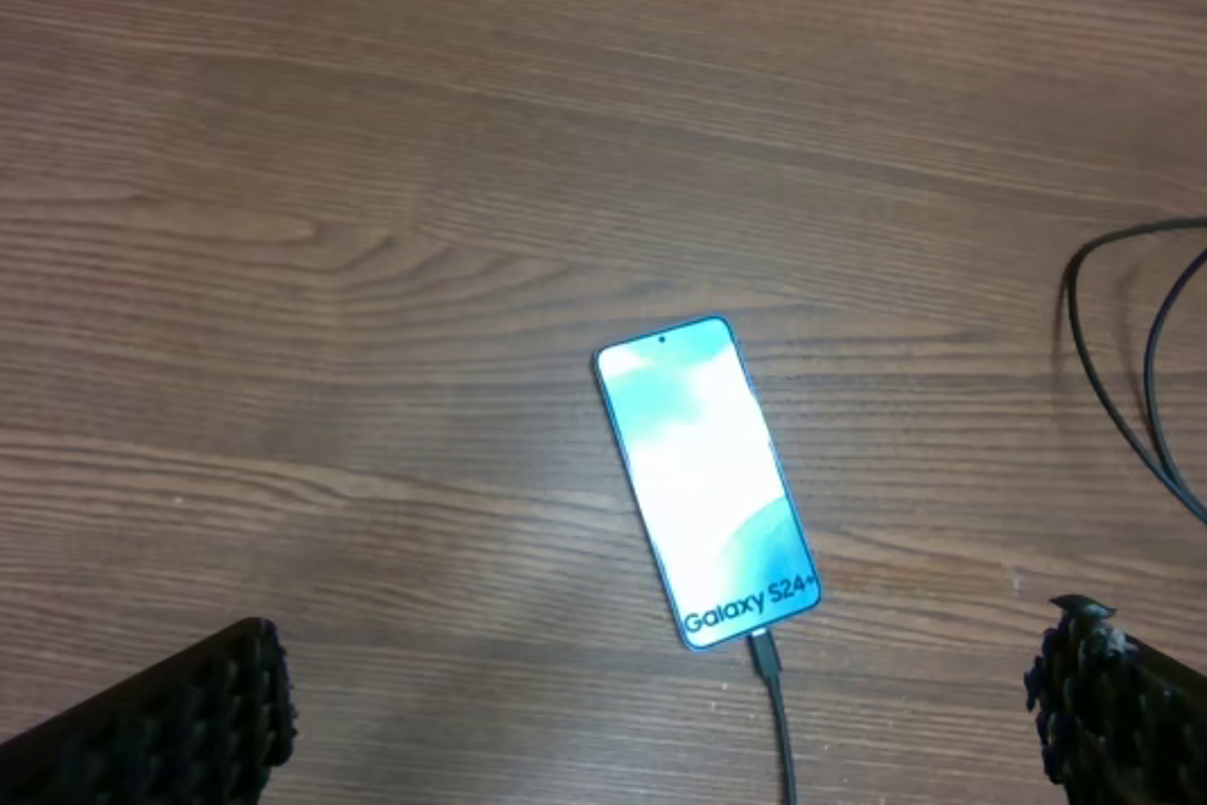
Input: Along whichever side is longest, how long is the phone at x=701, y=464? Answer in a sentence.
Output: Along its longest axis, the phone at x=701, y=464 measures 15.6 cm.
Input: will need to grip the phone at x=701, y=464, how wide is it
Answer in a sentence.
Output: The real width of the phone at x=701, y=464 is roughly 7.5 cm.
